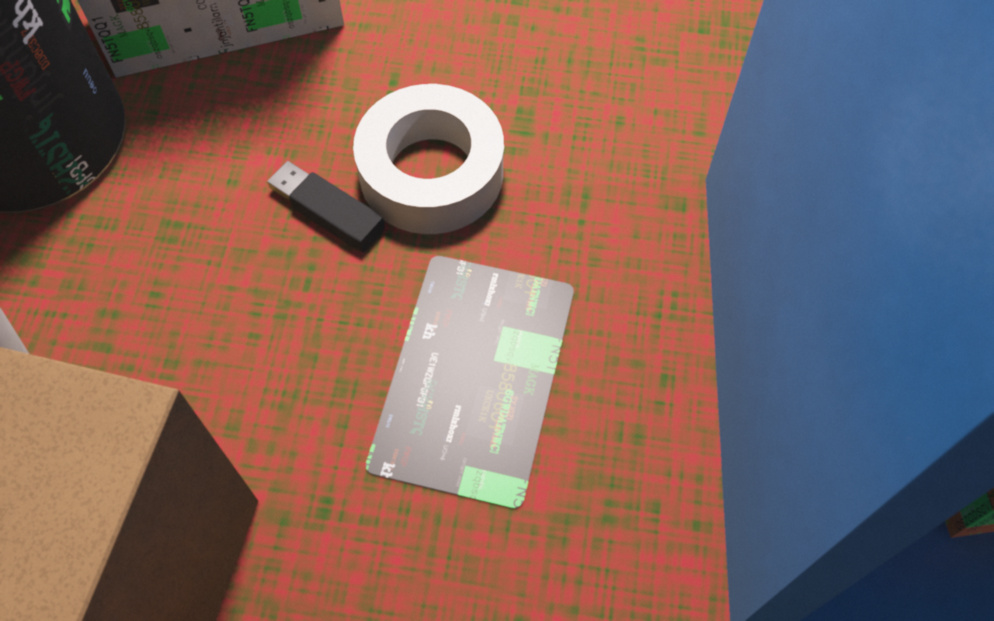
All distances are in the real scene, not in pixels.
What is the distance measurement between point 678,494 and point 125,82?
272 millimetres

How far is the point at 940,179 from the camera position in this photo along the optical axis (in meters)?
0.17

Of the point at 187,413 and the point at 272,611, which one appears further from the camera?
the point at 272,611

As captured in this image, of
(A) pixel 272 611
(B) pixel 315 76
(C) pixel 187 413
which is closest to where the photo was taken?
(C) pixel 187 413

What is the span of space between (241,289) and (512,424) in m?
0.11

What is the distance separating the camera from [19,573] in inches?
9.04

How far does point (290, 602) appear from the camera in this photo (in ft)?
1.05

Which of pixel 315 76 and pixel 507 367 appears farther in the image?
pixel 315 76

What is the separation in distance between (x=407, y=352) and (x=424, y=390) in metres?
0.02

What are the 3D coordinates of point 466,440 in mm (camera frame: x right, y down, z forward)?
(-10, 44, 345)

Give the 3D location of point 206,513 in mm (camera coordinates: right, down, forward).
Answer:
(-82, 57, 289)

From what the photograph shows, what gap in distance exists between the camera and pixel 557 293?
0.37 m

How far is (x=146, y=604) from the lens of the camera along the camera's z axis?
0.26 metres

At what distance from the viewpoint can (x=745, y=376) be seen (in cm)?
31.1

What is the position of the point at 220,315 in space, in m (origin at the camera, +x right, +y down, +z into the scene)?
(-0.099, 0.002, 0.367)

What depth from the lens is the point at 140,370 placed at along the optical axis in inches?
14.07

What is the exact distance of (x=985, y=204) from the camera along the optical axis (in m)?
0.15

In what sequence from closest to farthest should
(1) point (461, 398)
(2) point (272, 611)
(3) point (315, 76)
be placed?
1. (2) point (272, 611)
2. (1) point (461, 398)
3. (3) point (315, 76)

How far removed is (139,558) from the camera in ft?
0.82

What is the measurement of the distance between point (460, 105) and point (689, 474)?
160mm

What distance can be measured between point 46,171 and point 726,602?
27.8 centimetres

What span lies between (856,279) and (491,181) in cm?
18.2

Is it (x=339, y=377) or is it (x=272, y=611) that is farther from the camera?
(x=339, y=377)
